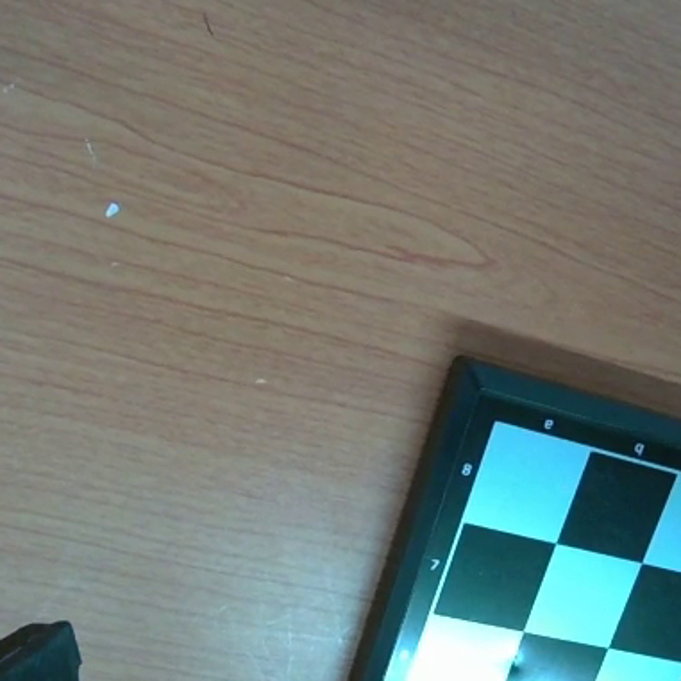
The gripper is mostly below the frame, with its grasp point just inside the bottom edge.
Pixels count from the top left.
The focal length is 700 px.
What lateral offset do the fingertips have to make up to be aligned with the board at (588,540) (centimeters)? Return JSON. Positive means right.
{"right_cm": 5.9}
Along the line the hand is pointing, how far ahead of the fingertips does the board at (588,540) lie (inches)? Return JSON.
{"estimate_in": 4.4}
